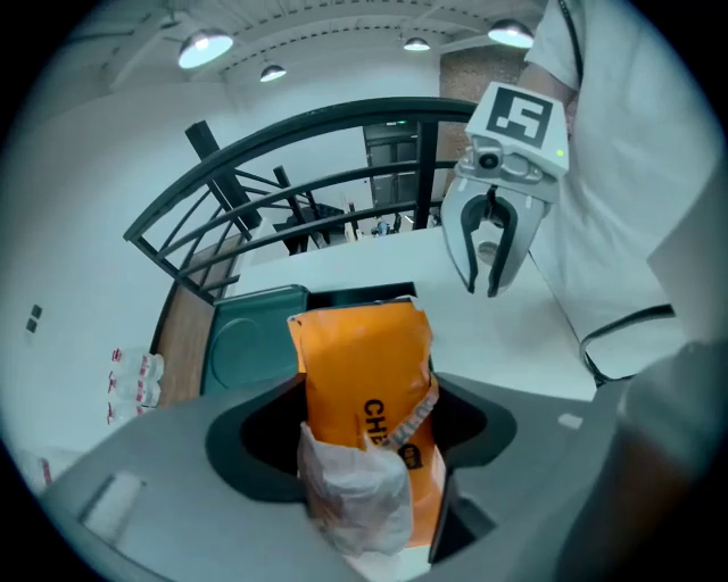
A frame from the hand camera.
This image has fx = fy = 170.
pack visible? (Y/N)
Y
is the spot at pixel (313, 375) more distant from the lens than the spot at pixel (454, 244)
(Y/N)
N
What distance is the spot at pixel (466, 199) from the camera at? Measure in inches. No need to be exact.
about 6 in
